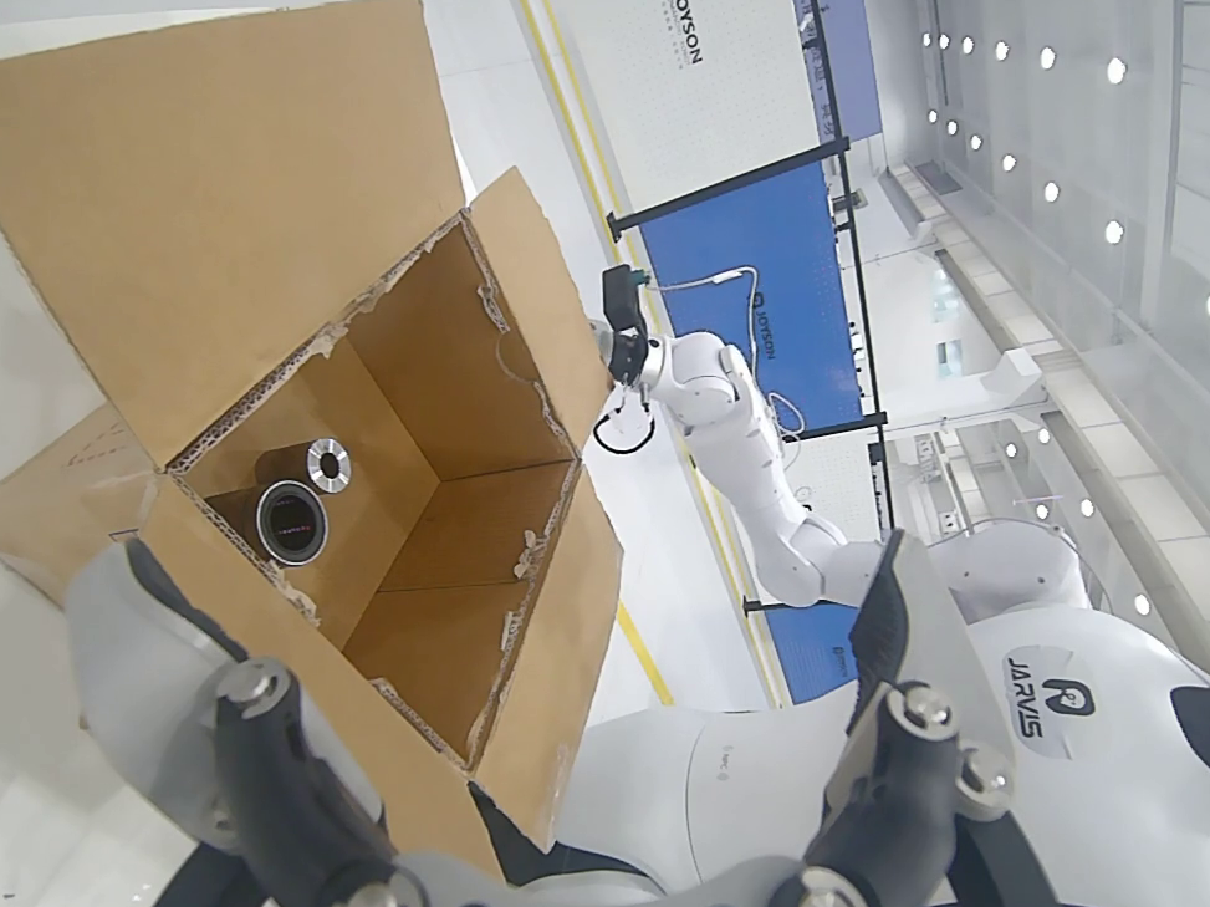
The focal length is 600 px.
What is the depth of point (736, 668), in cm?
406.9
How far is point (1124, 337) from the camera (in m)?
5.019
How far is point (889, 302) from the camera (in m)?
6.247
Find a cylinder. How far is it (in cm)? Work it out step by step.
Location: (292, 521)
Edges: (252, 487), (316, 556)
Apparent size = sqrt((316 - 252)^2 + (556 - 487)^2) = 94 px
Physical size ≈ 5.3 cm
Depth = focal length * physical size / apparent size = 600 * 5.3 / 94 = 33.8 cm
